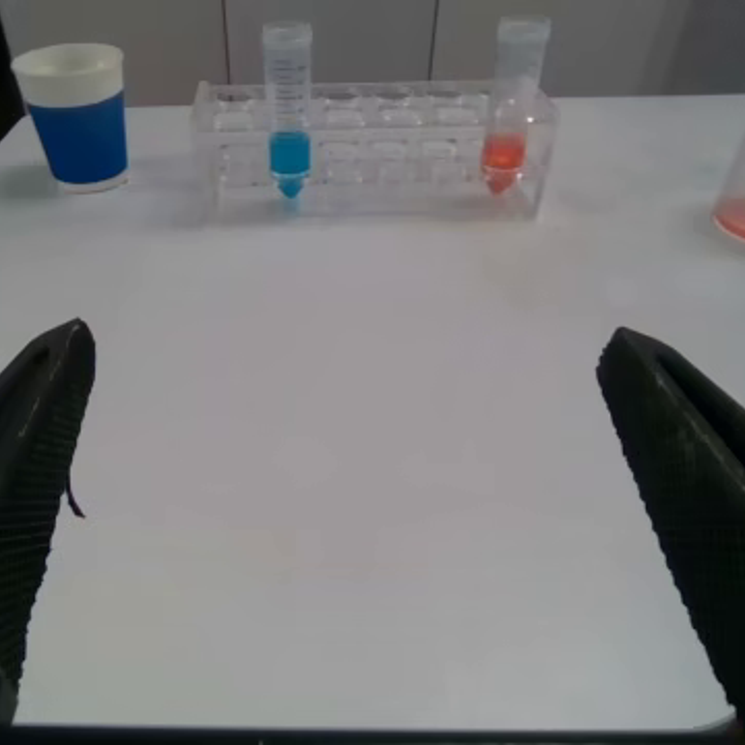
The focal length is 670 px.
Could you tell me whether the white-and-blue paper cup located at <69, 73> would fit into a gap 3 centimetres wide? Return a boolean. false
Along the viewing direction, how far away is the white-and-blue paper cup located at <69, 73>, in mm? roughly 449 millimetres
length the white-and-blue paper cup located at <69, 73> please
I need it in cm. roughly 10.9 centimetres
